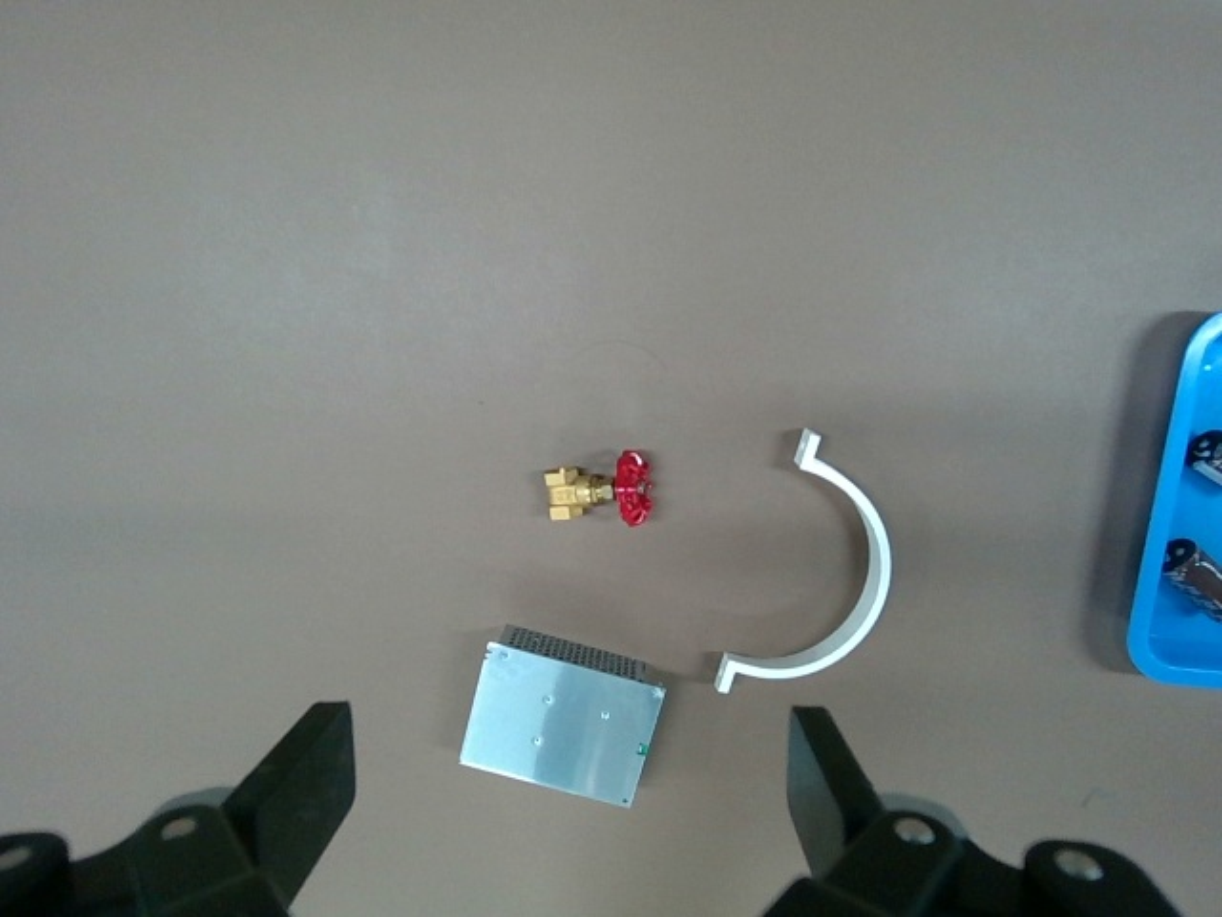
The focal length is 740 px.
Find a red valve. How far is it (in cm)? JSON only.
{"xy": [634, 486], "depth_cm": 49.5}
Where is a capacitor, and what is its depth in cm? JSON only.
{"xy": [1190, 568], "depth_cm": 50.4}
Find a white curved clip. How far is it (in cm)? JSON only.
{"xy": [829, 650], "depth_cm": 53.3}
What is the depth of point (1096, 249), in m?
0.500
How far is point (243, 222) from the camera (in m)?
0.516
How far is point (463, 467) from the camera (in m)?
0.539
